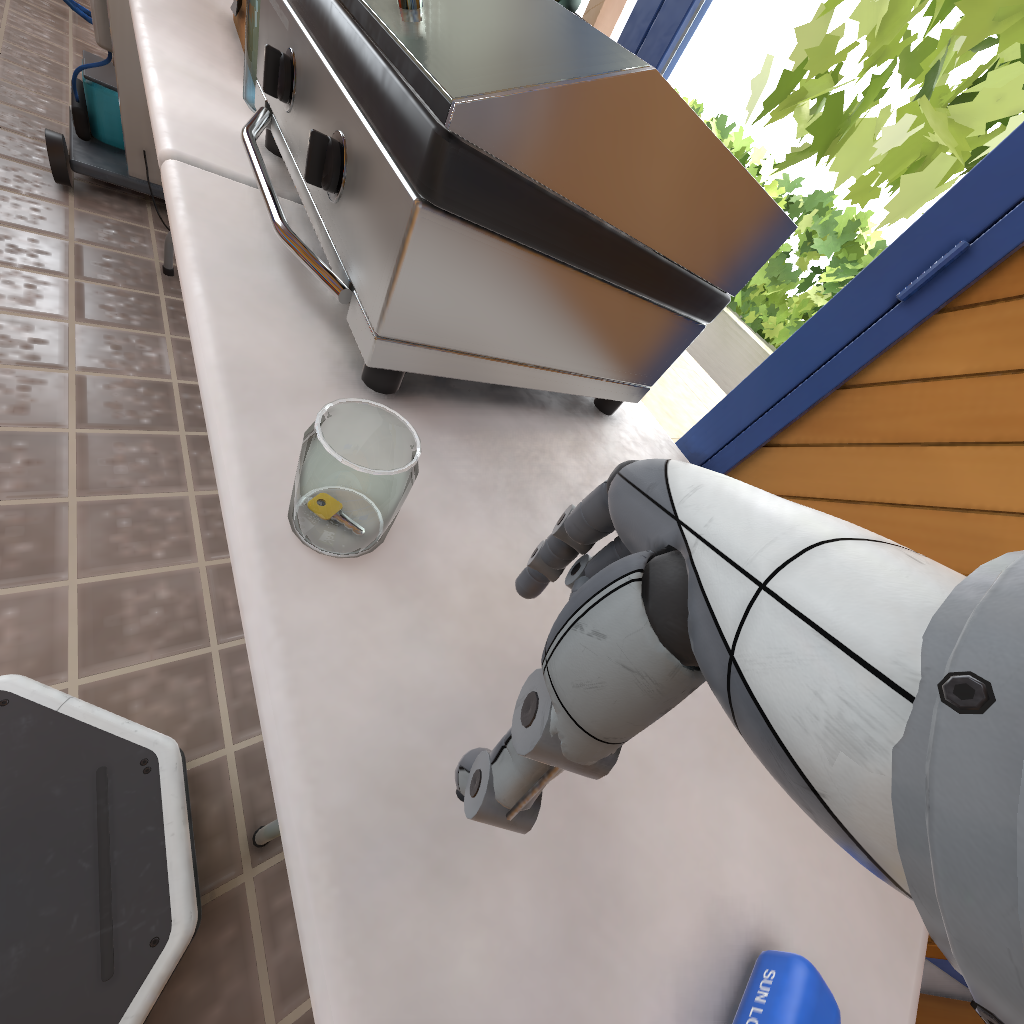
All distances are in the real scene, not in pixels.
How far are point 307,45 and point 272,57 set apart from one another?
7.1 cm

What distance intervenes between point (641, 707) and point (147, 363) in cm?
161.4

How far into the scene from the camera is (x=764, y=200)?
1.521 feet

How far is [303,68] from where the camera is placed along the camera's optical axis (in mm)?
477

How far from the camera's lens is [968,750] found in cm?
3.7

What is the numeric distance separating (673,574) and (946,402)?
2.567ft

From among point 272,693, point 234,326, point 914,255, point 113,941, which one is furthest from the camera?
point 914,255

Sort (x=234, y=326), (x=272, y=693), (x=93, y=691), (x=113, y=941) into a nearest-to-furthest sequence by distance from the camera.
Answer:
(x=272, y=693) < (x=234, y=326) < (x=113, y=941) < (x=93, y=691)

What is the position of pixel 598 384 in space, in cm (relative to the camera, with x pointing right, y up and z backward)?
(13.3, 19.5, -62.6)

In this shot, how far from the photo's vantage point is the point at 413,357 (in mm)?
433

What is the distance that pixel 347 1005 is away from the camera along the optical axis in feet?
0.644

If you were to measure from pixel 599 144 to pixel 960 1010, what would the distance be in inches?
48.15

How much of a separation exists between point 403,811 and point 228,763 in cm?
76.2

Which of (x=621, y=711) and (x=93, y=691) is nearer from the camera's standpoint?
(x=621, y=711)

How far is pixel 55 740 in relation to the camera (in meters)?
0.518

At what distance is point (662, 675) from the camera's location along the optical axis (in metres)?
0.081

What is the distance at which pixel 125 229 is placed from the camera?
57.26 inches

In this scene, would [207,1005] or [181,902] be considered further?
[207,1005]

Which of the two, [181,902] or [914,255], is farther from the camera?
[914,255]

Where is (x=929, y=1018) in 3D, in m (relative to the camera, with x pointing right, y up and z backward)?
(0.626, -0.759, -0.612)

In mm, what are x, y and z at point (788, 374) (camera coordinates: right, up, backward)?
(478, 238, -706)

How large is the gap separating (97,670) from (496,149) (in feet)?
3.447

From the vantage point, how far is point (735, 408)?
30.53 inches
